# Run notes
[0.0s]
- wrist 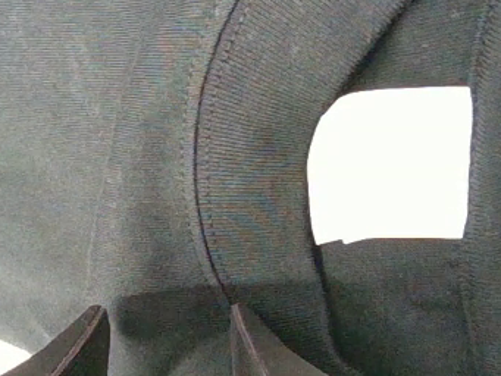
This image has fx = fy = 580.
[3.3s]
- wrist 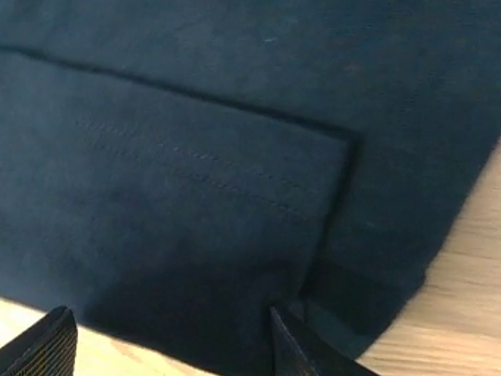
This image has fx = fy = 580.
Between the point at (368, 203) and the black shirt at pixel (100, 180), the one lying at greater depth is the black shirt at pixel (100, 180).
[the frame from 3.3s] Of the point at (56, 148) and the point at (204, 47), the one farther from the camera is the point at (56, 148).
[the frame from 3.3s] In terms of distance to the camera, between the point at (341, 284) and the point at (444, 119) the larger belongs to the point at (341, 284).
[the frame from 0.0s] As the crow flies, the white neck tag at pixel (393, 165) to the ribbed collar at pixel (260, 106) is 0.030 metres.
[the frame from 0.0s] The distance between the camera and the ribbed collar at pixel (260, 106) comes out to 0.126 metres.
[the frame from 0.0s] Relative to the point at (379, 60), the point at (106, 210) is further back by 0.027 metres.
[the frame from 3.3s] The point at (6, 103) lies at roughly 0.169 metres from the camera.
